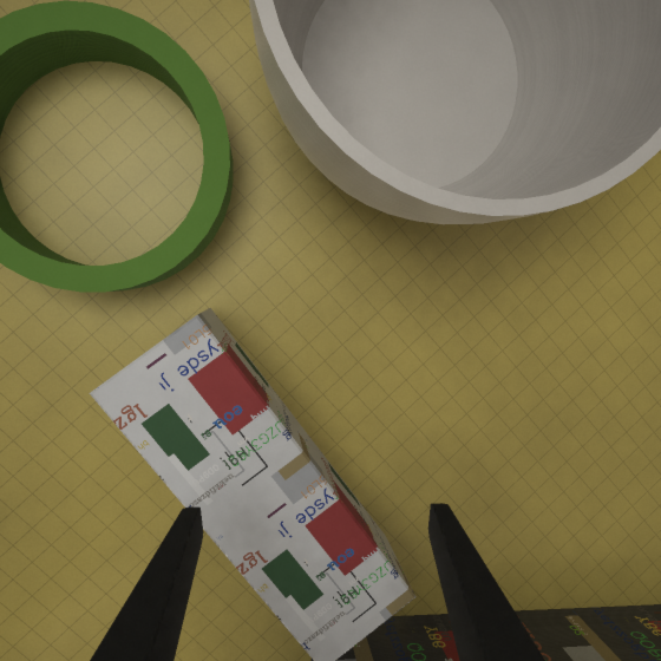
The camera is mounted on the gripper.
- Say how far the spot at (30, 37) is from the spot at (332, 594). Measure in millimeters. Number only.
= 208
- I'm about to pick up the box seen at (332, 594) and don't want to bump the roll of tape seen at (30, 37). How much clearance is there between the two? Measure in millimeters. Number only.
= 18
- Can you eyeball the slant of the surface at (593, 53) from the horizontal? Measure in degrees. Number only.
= 76
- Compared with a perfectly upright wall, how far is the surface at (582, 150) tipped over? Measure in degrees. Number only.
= 7
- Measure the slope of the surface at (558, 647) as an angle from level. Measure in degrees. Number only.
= 90
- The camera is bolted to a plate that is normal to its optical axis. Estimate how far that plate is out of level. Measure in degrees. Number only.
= 10
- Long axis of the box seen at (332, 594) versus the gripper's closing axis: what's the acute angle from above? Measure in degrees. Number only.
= 54
